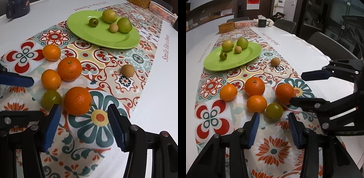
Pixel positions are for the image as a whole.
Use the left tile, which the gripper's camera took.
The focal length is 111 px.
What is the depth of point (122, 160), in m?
0.124
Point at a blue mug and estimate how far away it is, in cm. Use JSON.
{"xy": [18, 5], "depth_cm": 28.4}
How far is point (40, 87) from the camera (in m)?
0.179
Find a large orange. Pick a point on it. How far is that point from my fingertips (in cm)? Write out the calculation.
Where the fingertips would meet: pixel (85, 106), depth ~ 12.9 cm
Large orange: pixel (78, 101), depth ~ 13.8 cm
Forward = object depth - fingertip depth = 13.8 - 12.9 = 0.9 cm
Right of the fingertips ~ -0.9 cm
Down from the fingertips ~ -0.5 cm
Total distance = sqrt(forward**2 + right**2 + down**2) = sqrt(0.9**2 + (-0.9)**2 + (-0.5)**2) = 1.4 cm
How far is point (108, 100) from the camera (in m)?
0.180
